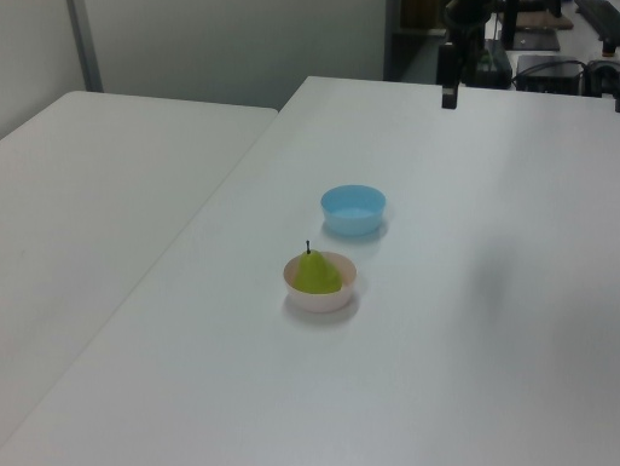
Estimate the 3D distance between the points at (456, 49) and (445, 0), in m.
0.069
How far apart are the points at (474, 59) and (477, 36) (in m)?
0.063
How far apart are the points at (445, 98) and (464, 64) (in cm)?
5.4
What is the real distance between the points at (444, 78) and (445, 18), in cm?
8.1
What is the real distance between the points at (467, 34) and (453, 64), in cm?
5.8
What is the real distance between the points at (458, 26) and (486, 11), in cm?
4.1
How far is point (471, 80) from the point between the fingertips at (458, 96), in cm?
4.5
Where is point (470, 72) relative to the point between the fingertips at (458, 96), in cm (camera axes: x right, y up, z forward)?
2.3, 4.1, 1.4
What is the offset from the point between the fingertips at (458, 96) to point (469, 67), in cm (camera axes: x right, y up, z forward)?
2.0, 4.7, 1.1
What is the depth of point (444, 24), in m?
1.041
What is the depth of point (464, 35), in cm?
103.9
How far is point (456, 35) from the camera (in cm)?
103.7
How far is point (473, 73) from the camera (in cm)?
114.1
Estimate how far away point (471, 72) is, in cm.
114.1
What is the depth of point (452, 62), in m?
1.028
